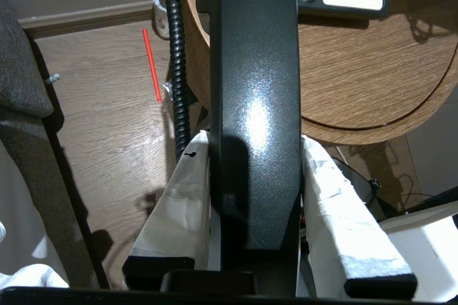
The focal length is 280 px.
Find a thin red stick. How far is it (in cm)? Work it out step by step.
Position in the image: (152, 64)
Opposite edges: (144, 28), (160, 102)
Size in pixels = √((160 − 144)² + (102 − 28)²) = 76 px
Real size ≈ 23.5 cm
Distance = focal length × real size / size in pixels = 280 × 23.5 / 76 = 86.6 cm
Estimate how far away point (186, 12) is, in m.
0.271
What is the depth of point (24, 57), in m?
0.577
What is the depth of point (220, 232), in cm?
9.4
